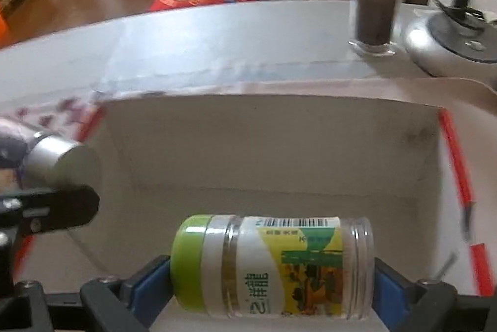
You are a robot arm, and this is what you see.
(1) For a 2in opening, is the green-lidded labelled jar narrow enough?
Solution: Yes
